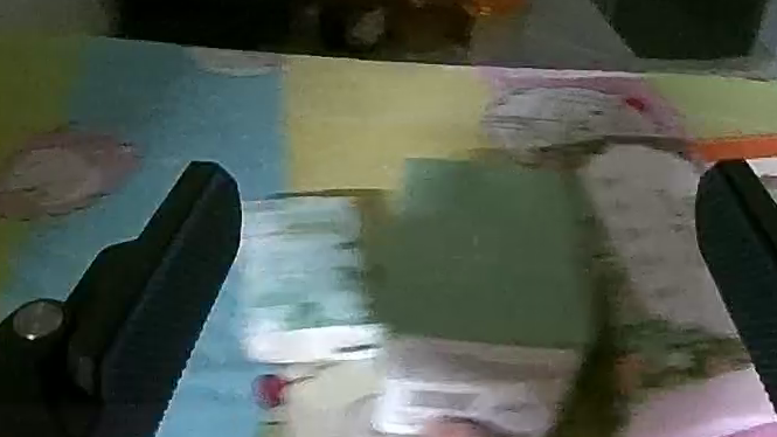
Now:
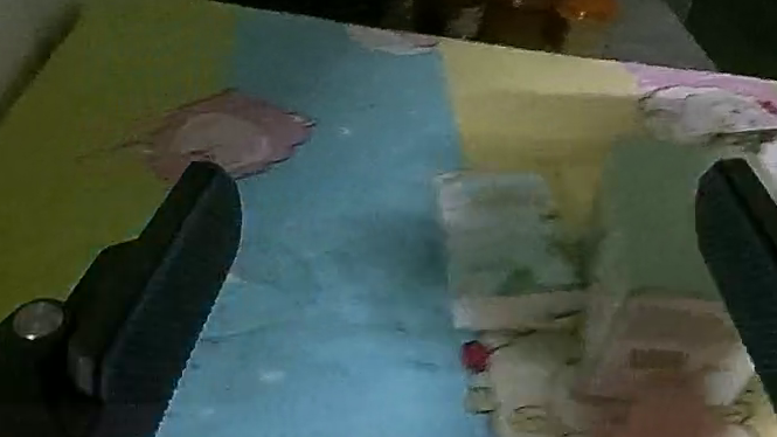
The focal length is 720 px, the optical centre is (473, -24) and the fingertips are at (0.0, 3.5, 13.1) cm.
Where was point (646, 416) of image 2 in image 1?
out of view
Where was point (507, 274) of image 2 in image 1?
[295, 307]
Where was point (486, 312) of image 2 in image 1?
[280, 345]
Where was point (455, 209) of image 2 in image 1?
[258, 238]
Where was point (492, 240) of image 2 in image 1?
[286, 271]
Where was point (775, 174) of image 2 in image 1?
[596, 190]
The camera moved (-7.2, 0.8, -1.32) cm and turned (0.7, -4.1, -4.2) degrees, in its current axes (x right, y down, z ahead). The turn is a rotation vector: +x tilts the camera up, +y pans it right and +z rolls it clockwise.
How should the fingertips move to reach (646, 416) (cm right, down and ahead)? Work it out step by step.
Match in image 1: out of view, so can't triangulate
Depth by eye ≈ 21.1 cm
Right of the camera ≈ 6.0 cm
Down from the camera ≈ 15.3 cm
Offset = (right, down, depth) − fingertips = (6.0, 15.3, 21.1) − (0.0, 3.5, 13.1) = (6.0, 11.8, 8.0) cm
Would the fingertips close on that exact spot? no
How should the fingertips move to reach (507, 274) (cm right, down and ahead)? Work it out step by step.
Match in image 1: (295, 307)
Lens distortion: too large to triangulate
Depth by eye ≈ 26.4 cm
Right of the camera ≈ 1.3 cm
Down from the camera ≈ 11.6 cm
Offset = (right, down, depth) − fingertips = (1.3, 11.6, 26.4) − (0.0, 3.5, 13.1) = (1.3, 8.1, 13.3) cm
Would the fingertips close on that exact spot? no
